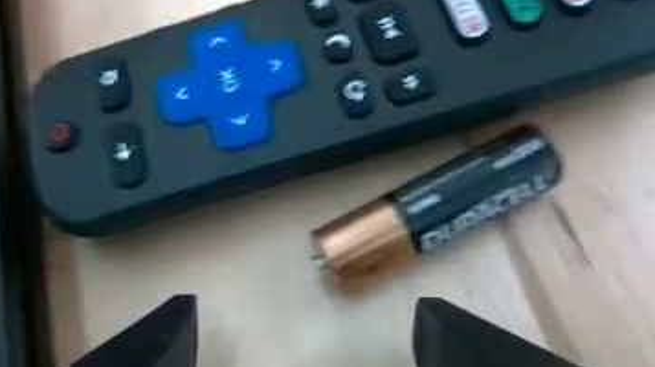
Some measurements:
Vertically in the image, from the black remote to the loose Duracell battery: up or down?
down
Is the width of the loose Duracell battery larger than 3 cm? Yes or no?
No
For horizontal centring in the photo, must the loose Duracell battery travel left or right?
left
